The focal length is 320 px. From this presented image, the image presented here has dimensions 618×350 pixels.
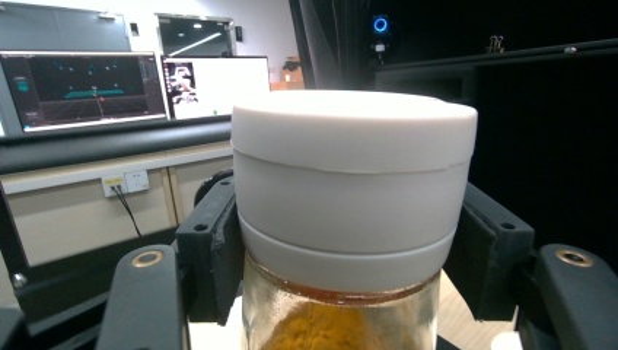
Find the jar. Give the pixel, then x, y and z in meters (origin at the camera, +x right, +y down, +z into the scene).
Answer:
[353, 191], at (0.009, 0.003, 0.064)

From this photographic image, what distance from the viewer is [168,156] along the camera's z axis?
1432mm

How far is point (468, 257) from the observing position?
0.085 m

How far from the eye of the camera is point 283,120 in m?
0.063

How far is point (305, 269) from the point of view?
0.071 meters

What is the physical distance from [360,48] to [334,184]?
157.6cm

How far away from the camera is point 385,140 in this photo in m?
0.061

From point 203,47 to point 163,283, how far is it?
12.060 ft

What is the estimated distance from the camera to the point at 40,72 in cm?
138.4

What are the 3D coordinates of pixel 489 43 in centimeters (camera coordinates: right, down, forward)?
(63.9, -47.2, 112.0)

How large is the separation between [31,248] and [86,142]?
481 millimetres

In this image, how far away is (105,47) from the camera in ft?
8.876

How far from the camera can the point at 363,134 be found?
61mm

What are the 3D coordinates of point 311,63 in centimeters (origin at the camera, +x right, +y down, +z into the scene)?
(0.9, -54.1, 152.7)

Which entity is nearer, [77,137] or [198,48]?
[77,137]

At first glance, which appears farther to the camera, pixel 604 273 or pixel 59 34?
pixel 59 34

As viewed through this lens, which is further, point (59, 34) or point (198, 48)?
point (198, 48)

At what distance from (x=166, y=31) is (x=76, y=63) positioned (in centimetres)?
187.1
